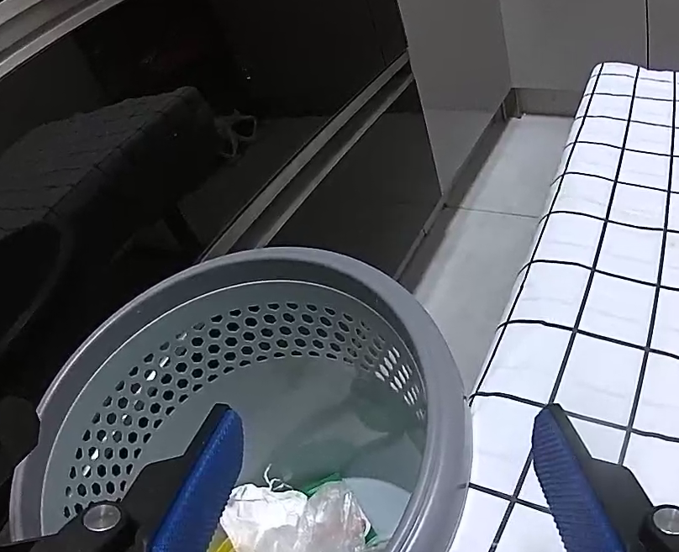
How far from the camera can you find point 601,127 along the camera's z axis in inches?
14.53

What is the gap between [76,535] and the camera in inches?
2.68

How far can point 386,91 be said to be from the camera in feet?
2.351

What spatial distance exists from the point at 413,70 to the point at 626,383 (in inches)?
26.67

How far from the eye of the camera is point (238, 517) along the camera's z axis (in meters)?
0.401

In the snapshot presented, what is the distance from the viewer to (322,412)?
40.7cm

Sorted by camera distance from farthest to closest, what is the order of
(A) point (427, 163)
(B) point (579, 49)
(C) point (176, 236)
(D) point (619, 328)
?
(B) point (579, 49)
(A) point (427, 163)
(C) point (176, 236)
(D) point (619, 328)

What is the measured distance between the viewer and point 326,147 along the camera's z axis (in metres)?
0.624

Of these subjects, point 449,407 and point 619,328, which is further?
point 619,328

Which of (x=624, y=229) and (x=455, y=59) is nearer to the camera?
(x=624, y=229)

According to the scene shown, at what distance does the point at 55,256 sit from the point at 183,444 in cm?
17.6

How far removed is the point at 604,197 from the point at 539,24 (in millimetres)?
961

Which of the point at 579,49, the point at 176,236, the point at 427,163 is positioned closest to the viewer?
the point at 176,236

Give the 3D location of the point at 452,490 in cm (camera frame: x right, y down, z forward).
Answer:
(4.4, 8.5, 18.8)

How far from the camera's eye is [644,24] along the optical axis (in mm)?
902

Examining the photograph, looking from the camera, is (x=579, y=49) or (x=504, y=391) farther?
(x=579, y=49)

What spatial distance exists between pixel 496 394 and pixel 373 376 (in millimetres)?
125

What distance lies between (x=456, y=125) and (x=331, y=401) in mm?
722

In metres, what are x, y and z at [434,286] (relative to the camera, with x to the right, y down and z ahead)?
(0.170, 0.018, 0.913)

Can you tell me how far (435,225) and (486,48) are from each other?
0.422 m

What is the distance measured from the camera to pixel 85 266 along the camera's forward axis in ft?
1.251

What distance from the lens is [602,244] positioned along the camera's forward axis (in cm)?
27.8

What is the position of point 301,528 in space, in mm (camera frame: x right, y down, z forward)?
(-33, 194, 367)
